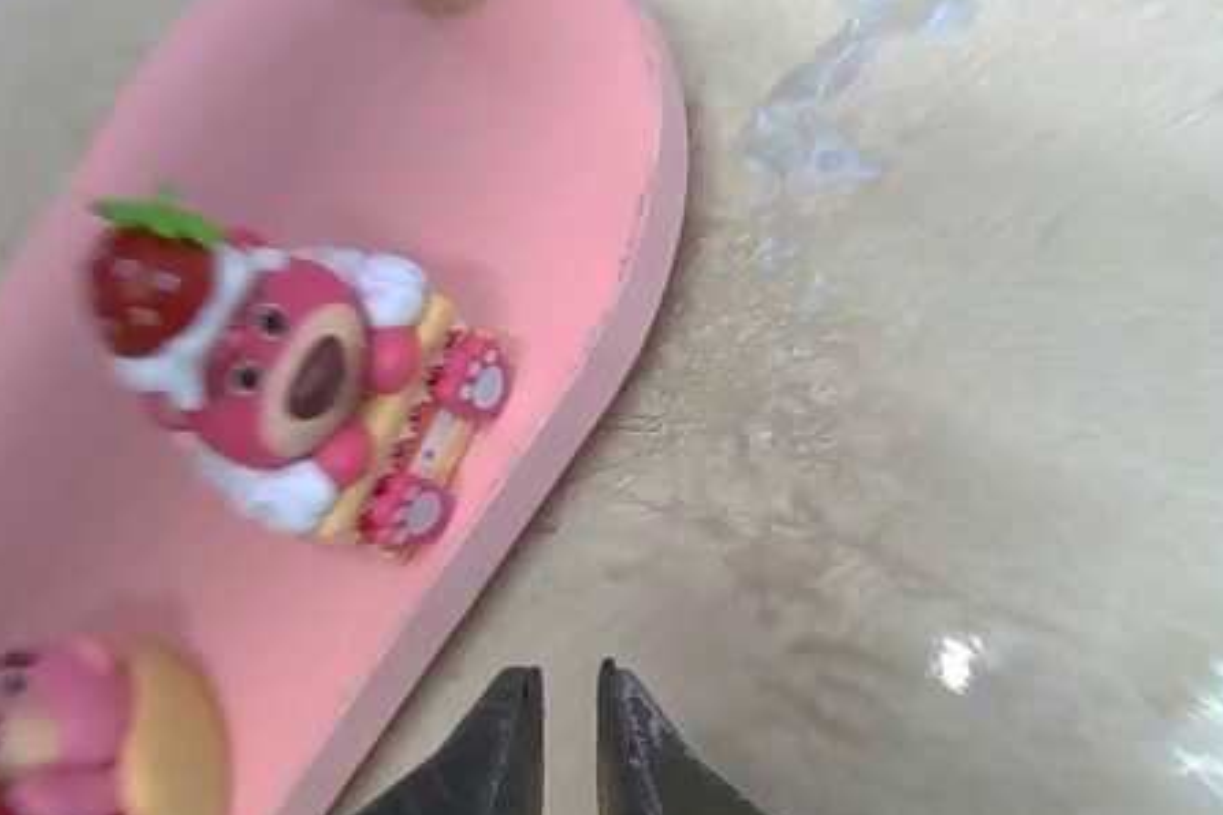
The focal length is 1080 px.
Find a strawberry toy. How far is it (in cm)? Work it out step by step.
Pixel: (165, 272)
Edge pixels: (114, 365), (199, 216)
Size in pixels = √((199 − 114)² + (365 − 216)²) = 172 px
True size ≈ 2.6 cm
Depth = focal length × true size ÷ size in pixels = 1080 × 2.6 ÷ 172 = 16.3 cm
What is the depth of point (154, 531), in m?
0.24
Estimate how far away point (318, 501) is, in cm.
18.5
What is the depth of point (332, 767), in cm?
21.5
